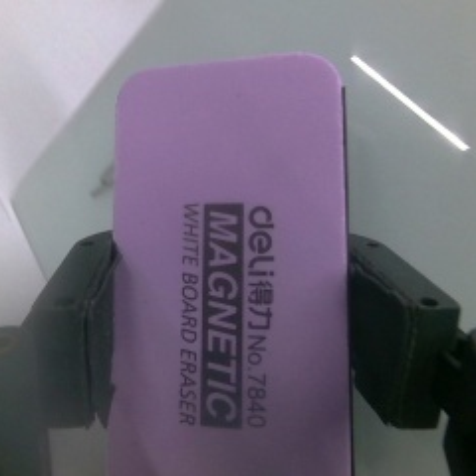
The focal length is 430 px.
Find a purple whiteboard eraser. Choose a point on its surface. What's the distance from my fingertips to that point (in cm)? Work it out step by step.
Where the fingertips would meet: pixel (219, 262), depth ≈ 11.2 cm
Purple whiteboard eraser: pixel (231, 407), depth ≈ 7.6 cm
Ahead = object depth − fingertip depth = 7.6 − 11.2 = -3.6 cm
Right of the fingertips ≈ -0.1 cm
Down from the fingertips ≈ 2.3 cm
Total distance = √(ahead² + right² + down²) = √((-3.6)² + (-0.1)² + 2.3²) = 4.3 cm
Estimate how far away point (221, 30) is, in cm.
13.5
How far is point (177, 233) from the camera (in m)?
0.08
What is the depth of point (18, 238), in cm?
17.5
